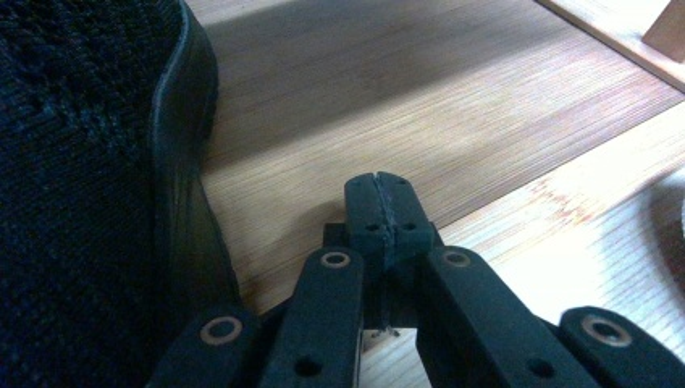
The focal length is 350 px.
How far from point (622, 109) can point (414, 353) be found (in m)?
0.13

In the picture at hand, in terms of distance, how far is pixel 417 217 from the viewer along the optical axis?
0.08m

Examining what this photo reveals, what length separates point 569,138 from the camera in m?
0.13

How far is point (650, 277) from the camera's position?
0.349 feet

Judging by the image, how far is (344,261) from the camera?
0.07 meters

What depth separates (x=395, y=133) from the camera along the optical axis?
0.445 feet

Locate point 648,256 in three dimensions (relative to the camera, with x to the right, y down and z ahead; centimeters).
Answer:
(9.8, 2.0, 11.0)

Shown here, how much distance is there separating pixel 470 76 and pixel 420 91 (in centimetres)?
2.5

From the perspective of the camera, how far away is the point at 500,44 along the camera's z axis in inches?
6.46

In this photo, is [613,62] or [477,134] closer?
[477,134]

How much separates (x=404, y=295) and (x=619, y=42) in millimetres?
164

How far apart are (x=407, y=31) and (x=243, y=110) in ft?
0.30

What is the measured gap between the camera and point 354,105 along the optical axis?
0.473 ft

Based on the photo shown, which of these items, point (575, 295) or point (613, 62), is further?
point (613, 62)

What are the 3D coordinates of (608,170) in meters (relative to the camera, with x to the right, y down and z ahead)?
(0.092, -0.008, 0.119)

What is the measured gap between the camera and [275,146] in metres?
0.13
